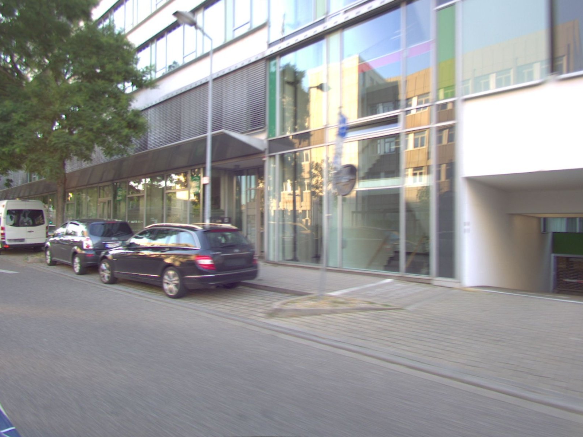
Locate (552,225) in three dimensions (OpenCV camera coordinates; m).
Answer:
(15.00, 0.39, 22.09)

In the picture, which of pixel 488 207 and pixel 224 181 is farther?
pixel 224 181

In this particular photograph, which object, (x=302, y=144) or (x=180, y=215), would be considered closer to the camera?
(x=302, y=144)

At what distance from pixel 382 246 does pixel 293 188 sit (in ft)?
12.2

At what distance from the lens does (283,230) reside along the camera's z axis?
12.3 m

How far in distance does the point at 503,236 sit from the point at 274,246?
7.07 m

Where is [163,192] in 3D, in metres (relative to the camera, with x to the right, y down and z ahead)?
(-5.72, -1.11, 15.83)

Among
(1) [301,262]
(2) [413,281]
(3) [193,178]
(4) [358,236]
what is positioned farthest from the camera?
(3) [193,178]

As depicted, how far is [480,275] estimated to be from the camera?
30.8 ft

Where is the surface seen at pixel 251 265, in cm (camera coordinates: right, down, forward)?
(-82, 93, 739)

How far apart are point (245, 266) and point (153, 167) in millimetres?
10041

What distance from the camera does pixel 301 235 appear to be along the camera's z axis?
43.2 ft

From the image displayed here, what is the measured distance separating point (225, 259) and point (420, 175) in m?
5.23

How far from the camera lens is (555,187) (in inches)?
424

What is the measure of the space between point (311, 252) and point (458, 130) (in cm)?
689

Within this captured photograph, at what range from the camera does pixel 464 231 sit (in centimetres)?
828

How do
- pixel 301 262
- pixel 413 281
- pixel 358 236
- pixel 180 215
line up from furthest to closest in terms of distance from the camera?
pixel 180 215 → pixel 301 262 → pixel 358 236 → pixel 413 281

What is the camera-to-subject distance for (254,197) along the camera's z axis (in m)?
14.3

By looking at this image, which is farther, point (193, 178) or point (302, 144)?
point (193, 178)

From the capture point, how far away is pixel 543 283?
18755 millimetres

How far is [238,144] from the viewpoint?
11.5m

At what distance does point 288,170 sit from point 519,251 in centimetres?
882

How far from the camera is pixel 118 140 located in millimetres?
11574
